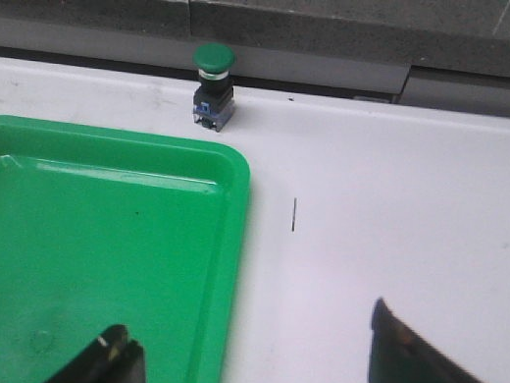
How far is the green cap laterally from where the fingertips are? (Unit: centimetres) Round it. 3 cm left
Up-down offset from the TCP line to the green cap, per the wrist camera? (Unit: centimetres) Round it. 6 cm up
Distance from the jaw tips to the green cap along the approach axis? (Unit: centimetres) Round it. roughly 37 cm
